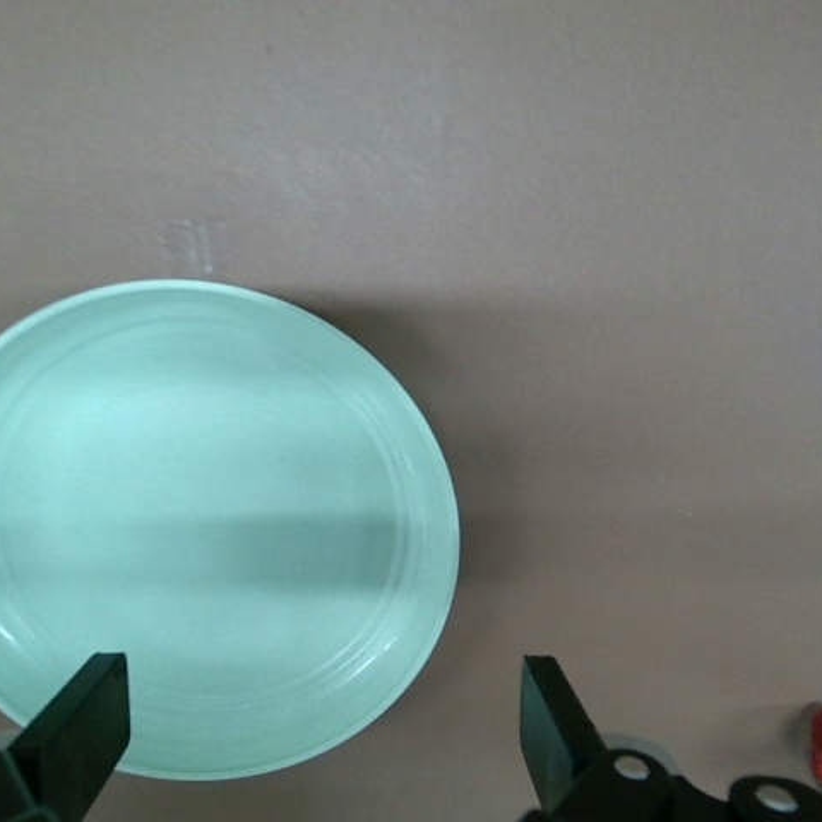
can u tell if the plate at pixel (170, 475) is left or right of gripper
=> left
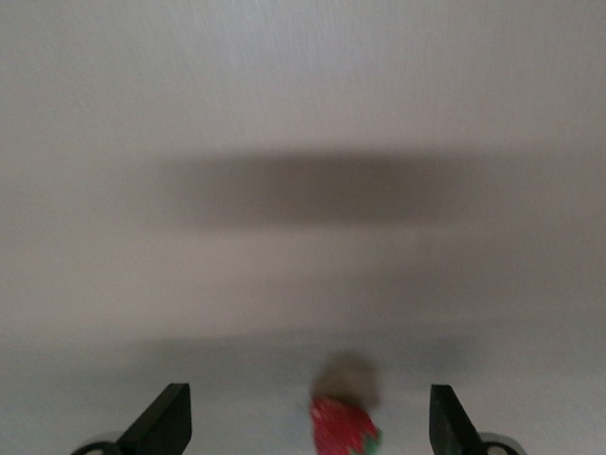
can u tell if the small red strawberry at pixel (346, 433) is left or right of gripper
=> right
